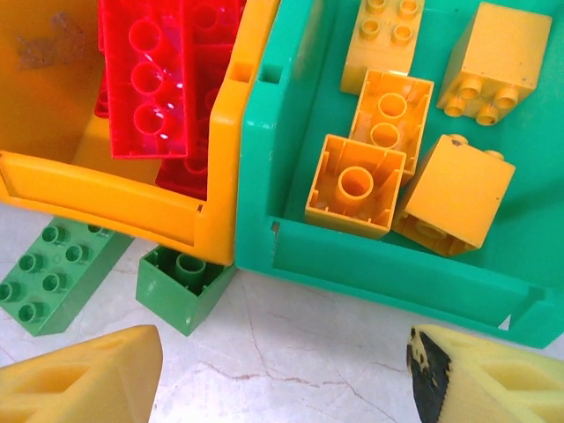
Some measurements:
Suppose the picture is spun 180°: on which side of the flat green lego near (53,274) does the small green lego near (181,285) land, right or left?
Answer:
left
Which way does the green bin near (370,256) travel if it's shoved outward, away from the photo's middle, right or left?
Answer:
right
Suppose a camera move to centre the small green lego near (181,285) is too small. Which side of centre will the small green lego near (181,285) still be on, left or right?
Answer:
left
